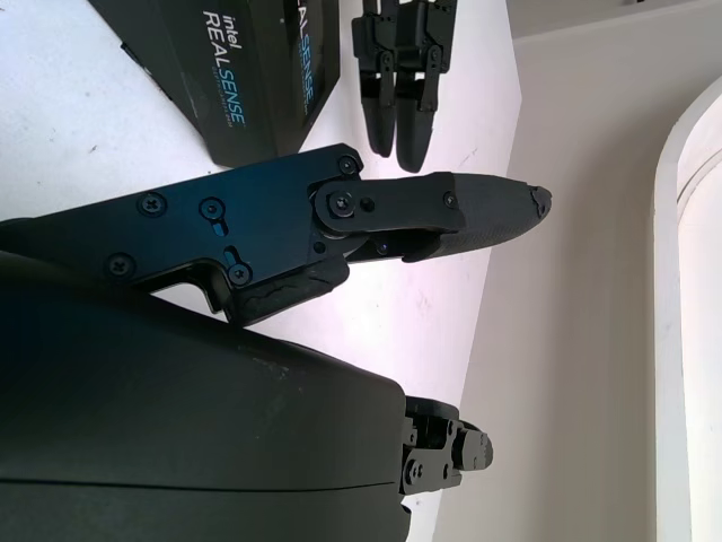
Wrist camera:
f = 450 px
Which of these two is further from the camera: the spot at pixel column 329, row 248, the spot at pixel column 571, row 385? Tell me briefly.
I think the spot at pixel column 571, row 385.
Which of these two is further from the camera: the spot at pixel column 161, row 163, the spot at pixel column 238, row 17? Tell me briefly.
I think the spot at pixel column 161, row 163.
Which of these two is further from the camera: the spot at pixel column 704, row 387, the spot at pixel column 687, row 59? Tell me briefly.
I think the spot at pixel column 687, row 59.
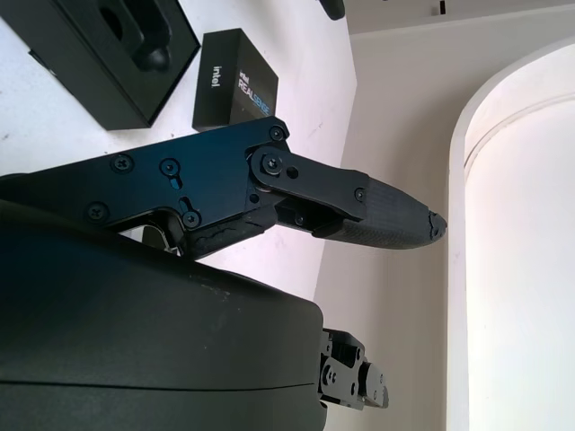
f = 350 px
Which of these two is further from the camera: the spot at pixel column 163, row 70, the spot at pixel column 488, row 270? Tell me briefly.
I think the spot at pixel column 488, row 270.
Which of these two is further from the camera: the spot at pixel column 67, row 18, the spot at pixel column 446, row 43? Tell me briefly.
I think the spot at pixel column 446, row 43.
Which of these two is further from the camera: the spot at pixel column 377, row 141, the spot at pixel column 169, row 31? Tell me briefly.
I think the spot at pixel column 377, row 141.
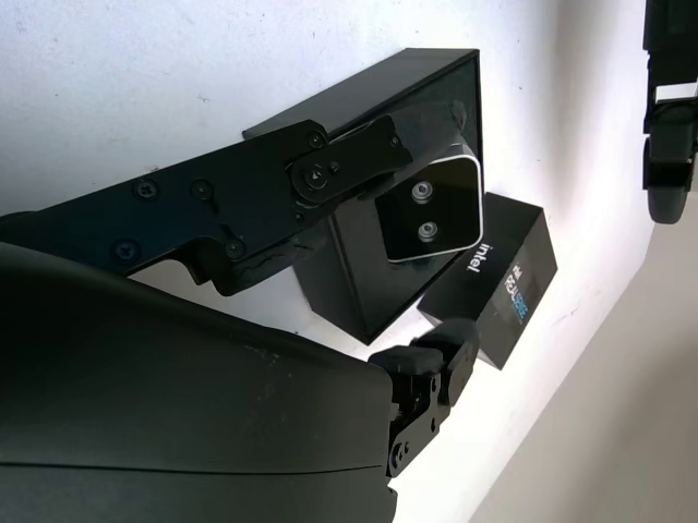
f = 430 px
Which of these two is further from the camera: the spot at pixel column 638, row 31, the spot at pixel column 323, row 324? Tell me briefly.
I think the spot at pixel column 638, row 31.
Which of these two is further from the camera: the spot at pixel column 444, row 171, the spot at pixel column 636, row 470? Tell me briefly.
I think the spot at pixel column 636, row 470.
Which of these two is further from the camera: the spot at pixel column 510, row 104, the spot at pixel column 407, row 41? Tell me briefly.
I think the spot at pixel column 510, row 104.
